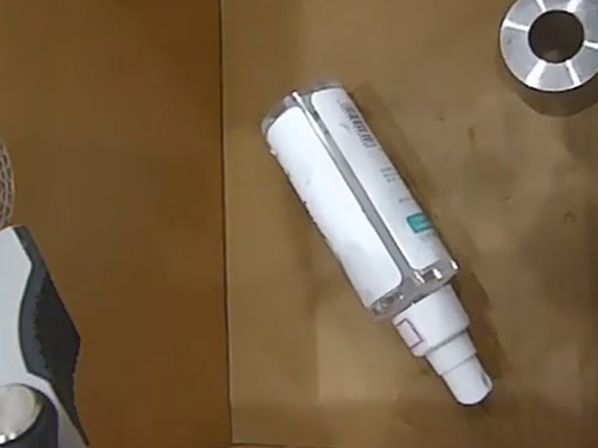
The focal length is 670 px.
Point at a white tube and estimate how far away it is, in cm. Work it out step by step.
Location: (363, 219)
Endpoints: (294, 93), (482, 401)
Apparent span = √((482 - 294)² + (401 - 93)²) = 361 px
True span ≈ 14.1 cm
Distance = focal length × true span / apparent span = 670 × 14.1 / 361 = 26.2 cm
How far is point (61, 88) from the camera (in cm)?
24.2
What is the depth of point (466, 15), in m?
0.296
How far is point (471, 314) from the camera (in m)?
0.281
